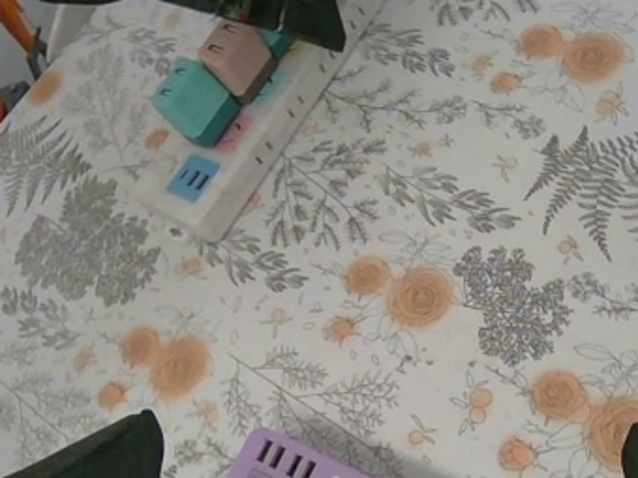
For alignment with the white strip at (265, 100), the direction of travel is left.
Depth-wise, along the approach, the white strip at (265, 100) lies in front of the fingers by 39 centimetres.
